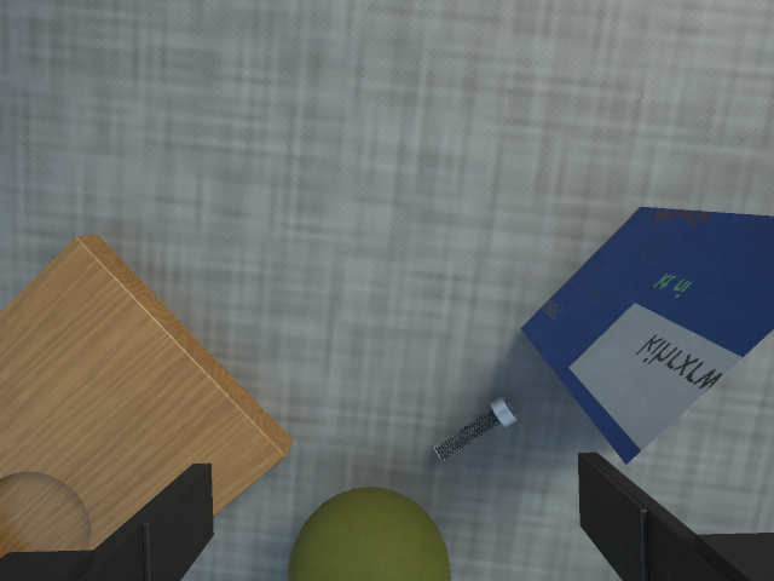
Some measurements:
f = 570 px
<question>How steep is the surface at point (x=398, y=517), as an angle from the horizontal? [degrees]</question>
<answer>77</answer>
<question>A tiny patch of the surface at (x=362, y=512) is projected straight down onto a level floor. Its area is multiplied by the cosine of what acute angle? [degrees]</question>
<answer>76</answer>
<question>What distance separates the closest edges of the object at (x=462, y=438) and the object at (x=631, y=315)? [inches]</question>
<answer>1.0</answer>
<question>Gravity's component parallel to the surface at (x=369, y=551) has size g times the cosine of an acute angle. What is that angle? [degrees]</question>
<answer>40</answer>
